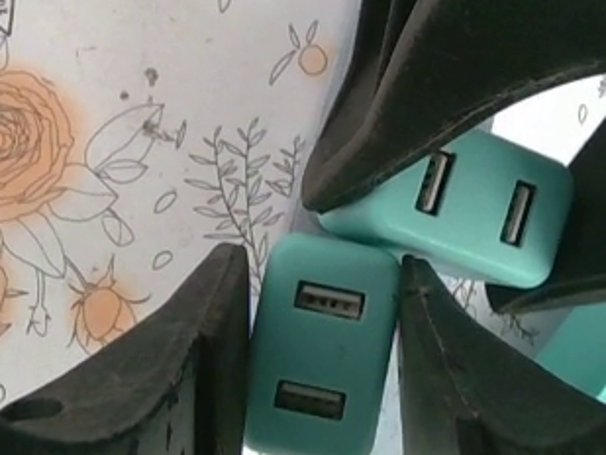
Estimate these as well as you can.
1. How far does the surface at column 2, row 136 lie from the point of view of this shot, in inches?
7.9
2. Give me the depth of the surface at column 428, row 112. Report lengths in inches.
4.4
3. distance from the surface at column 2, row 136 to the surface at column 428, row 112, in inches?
5.2
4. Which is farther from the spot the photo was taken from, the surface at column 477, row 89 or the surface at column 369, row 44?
surface at column 369, row 44
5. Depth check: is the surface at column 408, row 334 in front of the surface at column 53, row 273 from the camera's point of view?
Yes.
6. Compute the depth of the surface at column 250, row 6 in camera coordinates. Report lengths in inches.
8.3
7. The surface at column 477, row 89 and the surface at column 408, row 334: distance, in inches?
1.4
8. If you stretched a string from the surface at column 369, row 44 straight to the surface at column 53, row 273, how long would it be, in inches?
4.3
